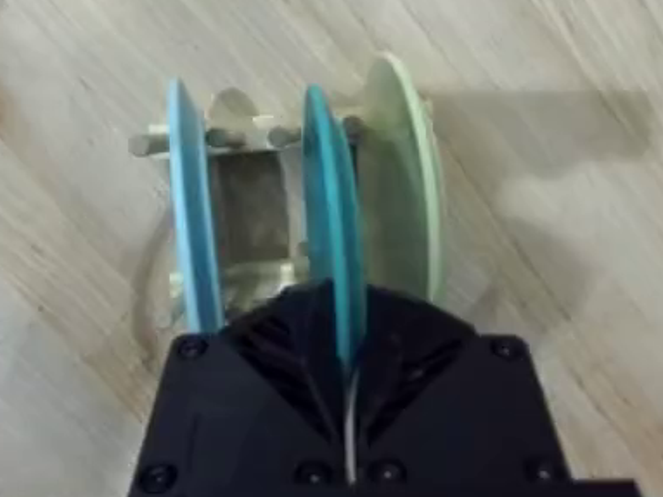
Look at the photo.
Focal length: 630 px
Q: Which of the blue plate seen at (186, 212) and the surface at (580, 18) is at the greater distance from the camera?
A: surface at (580, 18)
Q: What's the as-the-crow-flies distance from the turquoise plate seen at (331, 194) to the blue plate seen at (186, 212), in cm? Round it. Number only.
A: 4
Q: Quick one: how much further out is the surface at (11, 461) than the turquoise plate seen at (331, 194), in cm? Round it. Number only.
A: 15
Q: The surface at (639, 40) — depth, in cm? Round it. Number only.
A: 29
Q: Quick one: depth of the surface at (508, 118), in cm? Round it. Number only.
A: 29
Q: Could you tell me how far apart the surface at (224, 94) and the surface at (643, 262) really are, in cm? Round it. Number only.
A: 21
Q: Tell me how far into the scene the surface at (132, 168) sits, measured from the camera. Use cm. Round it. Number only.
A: 30
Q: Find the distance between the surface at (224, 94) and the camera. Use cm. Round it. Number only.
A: 29
